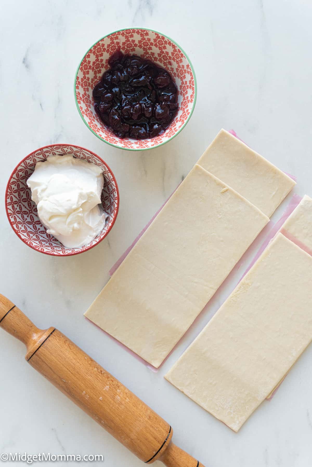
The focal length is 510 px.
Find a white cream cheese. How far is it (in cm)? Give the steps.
Pixel: (68, 199)
Edges: (53, 155), (84, 245)
Apparent size = sqrt((84 - 53)^2 + (245 - 155)^2) = 95 px
Real size: about 11.0 cm
Depth = focal length * real size / apparent size = 510 * 11.0 / 95 = 59.1 cm
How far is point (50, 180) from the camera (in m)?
0.587
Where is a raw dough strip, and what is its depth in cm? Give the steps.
Pixel: (176, 266)
Edges: (120, 340), (234, 190)
Apparent size = sqrt((234 - 120)^2 + (340 - 190)^2) = 188 px
Real size: about 24.3 cm
Depth = focal length * real size / apparent size = 510 * 24.3 / 188 = 65.9 cm
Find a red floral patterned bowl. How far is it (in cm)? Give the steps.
Pixel: (147, 51)
Edges: (75, 93), (193, 70)
Apparent size = sqrt((193 - 75)^2 + (93 - 70)^2) = 120 px
Real size: about 14.6 cm
Depth = focal length * real size / apparent size = 510 * 14.6 / 120 = 62.0 cm
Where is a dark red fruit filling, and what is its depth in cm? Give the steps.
Pixel: (135, 97)
Edges: (109, 59), (163, 132)
Apparent size = sqrt((163 - 109)^2 + (132 - 59)^2) = 91 px
Real size: about 11.0 cm
Depth = focal length * real size / apparent size = 510 * 11.0 / 91 = 61.6 cm
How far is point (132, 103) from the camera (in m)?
0.606
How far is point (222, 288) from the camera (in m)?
0.670
